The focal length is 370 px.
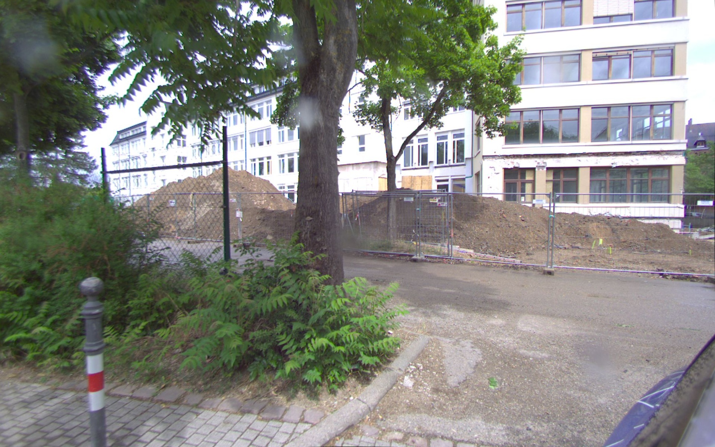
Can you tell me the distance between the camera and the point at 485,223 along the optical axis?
49.4 feet

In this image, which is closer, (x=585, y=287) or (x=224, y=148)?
(x=224, y=148)

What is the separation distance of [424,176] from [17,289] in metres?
35.3

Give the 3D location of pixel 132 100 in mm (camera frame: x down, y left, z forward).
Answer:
(-737, 1425, 2389)

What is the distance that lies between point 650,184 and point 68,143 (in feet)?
226

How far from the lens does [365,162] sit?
37367 mm

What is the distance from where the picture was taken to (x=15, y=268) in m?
3.47

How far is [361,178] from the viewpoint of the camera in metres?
37.8

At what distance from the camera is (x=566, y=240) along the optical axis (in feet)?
54.7

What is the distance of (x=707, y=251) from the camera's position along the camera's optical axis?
14.1 m

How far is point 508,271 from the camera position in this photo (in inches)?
370

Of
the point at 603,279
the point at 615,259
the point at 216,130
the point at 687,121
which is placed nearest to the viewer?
the point at 216,130

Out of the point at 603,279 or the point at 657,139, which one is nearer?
the point at 603,279

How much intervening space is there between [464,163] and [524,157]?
747 centimetres

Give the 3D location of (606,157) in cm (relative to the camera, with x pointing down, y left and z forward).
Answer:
(-416, -1787, 2606)

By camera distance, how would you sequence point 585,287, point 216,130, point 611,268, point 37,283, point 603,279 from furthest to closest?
1. point 611,268
2. point 603,279
3. point 585,287
4. point 37,283
5. point 216,130

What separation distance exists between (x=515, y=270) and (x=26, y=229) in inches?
386

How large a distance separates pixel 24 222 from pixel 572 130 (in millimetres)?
39536

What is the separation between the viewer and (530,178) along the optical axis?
27433 mm

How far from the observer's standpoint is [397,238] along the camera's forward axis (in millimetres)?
13058

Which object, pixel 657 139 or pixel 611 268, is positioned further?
pixel 657 139

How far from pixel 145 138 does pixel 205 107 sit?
78.8 metres

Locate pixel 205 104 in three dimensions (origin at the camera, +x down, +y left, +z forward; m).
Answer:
(-0.76, 1.02, 2.55)
